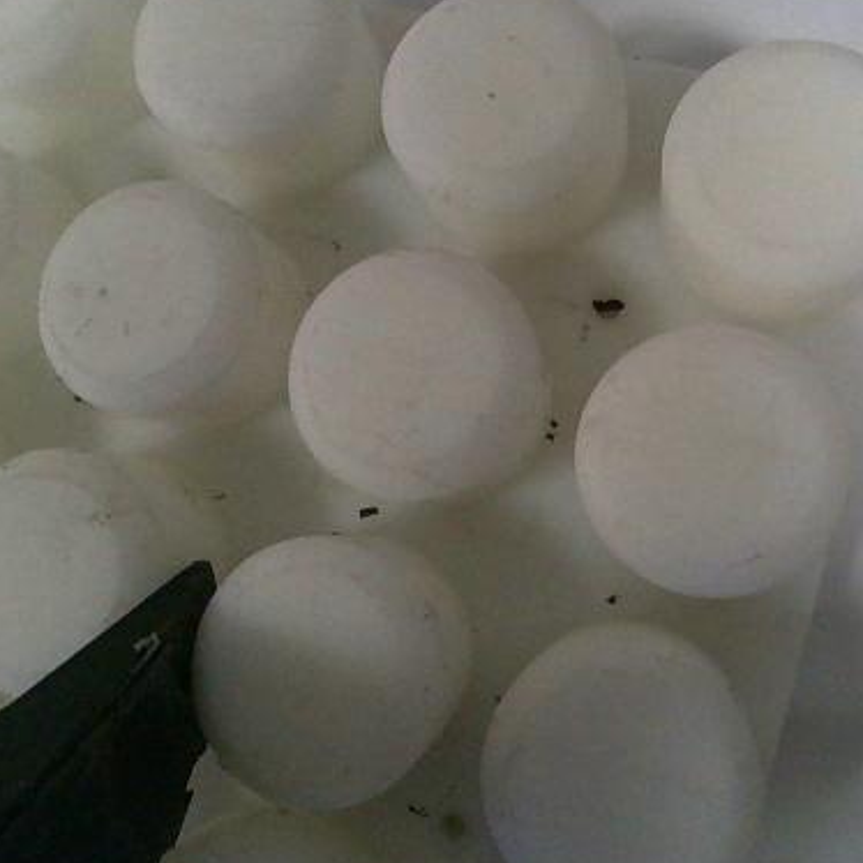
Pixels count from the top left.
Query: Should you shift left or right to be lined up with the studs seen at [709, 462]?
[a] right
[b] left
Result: [a] right
